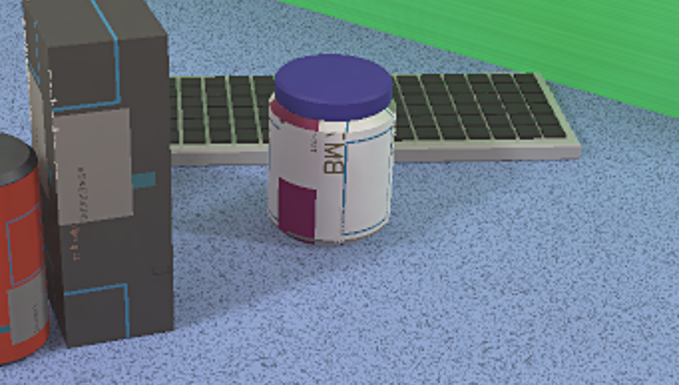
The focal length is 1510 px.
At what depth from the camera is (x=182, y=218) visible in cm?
102.4

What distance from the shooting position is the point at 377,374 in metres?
0.873

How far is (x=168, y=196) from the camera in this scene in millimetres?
859

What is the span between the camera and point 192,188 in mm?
1062

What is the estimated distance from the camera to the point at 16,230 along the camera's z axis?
828mm

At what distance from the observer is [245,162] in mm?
1092

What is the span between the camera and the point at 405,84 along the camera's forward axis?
1.189m

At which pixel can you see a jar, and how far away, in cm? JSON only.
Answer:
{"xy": [331, 148], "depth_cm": 95.8}
